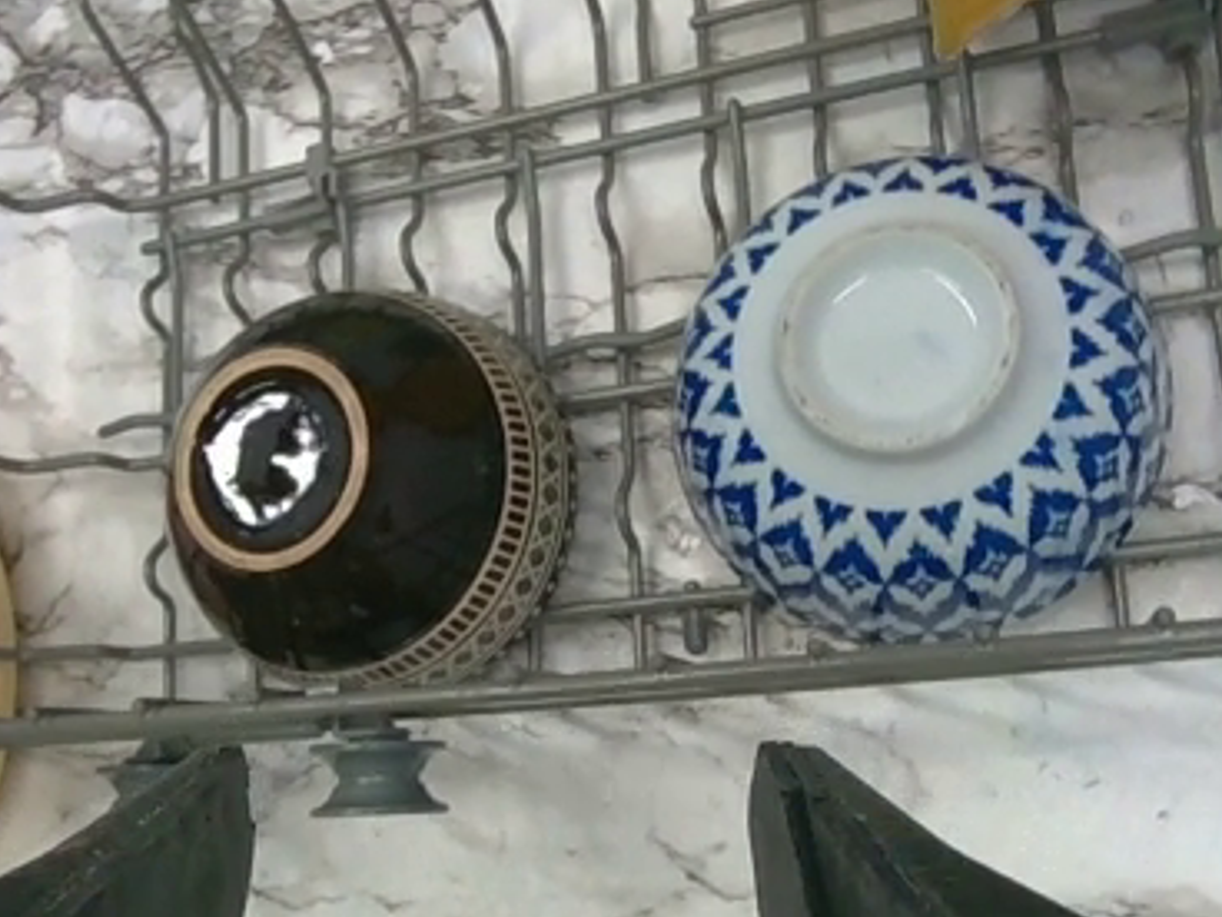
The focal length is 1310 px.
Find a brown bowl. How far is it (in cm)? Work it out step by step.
Location: (373, 496)
Edge pixels: (171, 488), (572, 488)
Apparent span = 572 − 171 = 401 px
Real span ≈ 9.9 cm
Depth = focal length × real span / apparent span = 1310 × 9.9 / 401 = 32.3 cm
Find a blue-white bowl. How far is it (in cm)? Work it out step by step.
Location: (921, 413)
Edge pixels: (745, 576), (1090, 231)
Apparent span = √((1090 − 745)² + (576 − 231)²) = 488 px
Real span ≈ 10.3 cm
Depth = focal length × real span / apparent span = 1310 × 10.3 / 488 = 27.6 cm
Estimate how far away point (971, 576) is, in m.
0.28
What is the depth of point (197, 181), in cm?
41.3
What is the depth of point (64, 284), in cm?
42.7
